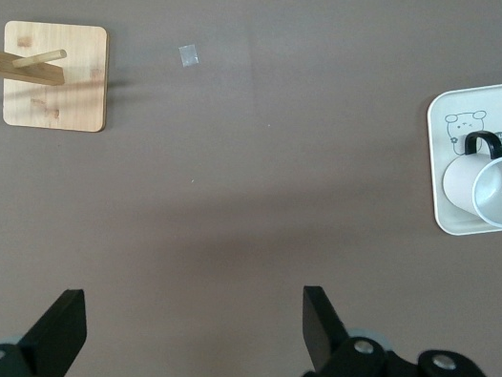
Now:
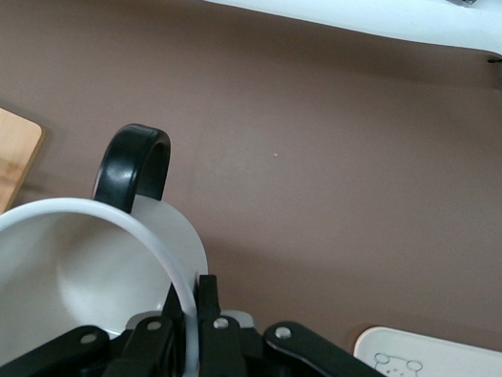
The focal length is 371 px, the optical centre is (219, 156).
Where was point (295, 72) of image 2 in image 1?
out of view
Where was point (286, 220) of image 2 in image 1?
[341, 33]
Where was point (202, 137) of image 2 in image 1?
out of view
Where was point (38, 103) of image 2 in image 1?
[92, 9]
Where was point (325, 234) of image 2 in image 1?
[378, 33]
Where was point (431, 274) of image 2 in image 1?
[478, 35]
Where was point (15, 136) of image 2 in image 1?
[85, 43]
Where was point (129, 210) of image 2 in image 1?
moved
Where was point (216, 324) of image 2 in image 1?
on the gripper
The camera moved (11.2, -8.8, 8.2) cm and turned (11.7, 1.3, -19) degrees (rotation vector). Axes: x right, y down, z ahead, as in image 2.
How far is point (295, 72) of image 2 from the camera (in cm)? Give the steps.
Same point in image 1: out of view, so can't triangulate
Depth: about 51.3 cm
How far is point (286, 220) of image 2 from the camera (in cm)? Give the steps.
Same point in image 1: (341, 33)
Lens distortion: small
Corrected for the turn = (341, 33) rotated by (-11.7, -1.3, 19) degrees = (348, 154)
Disparity in y = 154 - 220 = -66 px
Pixels from centre = 154 - 156 = -2 px
Depth = (focal length * move down - pixels from centre * move ahead) / disparity = (371 * (-8.8) - (-2) * 8.2) / (-66) = (-3264.8 - (-16.4)) / (-66) = -3248.4 / (-66) = 49.2 cm
